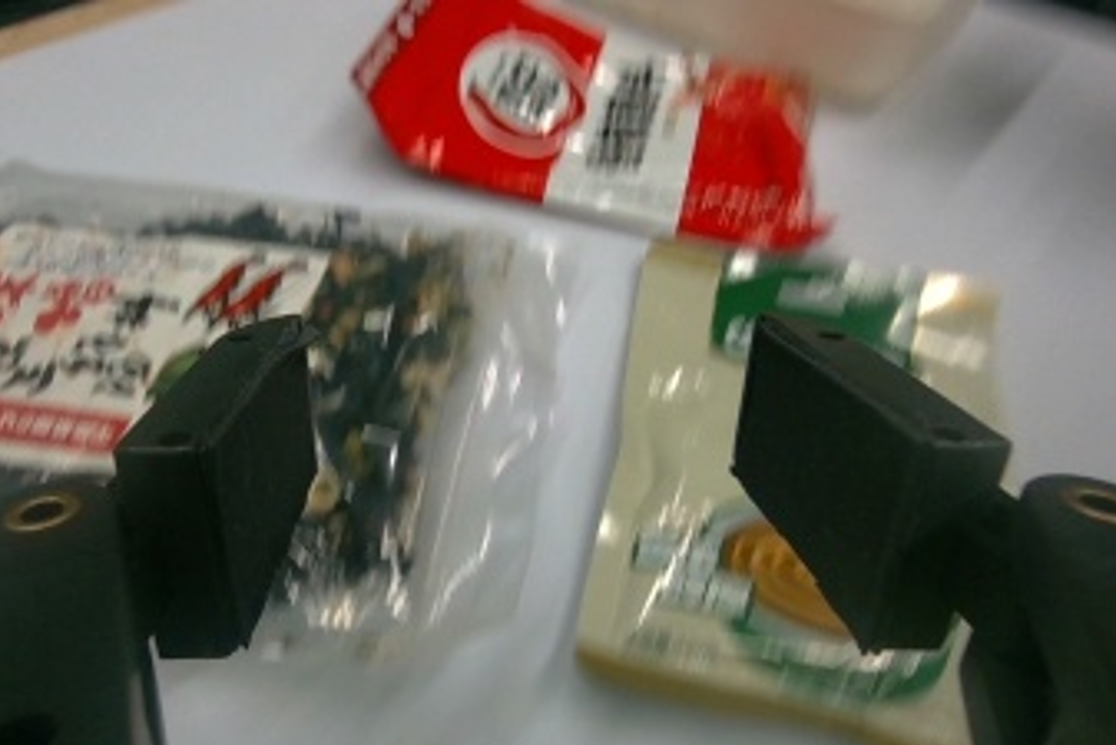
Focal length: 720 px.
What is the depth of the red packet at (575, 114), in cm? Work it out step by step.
Physical size: about 21.2 cm
Endpoints: (366, 55), (805, 180)
Size in pixels = sqrt((805 - 366)^2 + (180 - 55)^2) = 456 px
Distance = focal length * physical size / size in pixels = 720 * 21.2 / 456 = 33.5 cm
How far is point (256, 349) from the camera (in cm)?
9.7
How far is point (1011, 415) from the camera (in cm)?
27.2
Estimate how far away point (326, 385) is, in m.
0.22
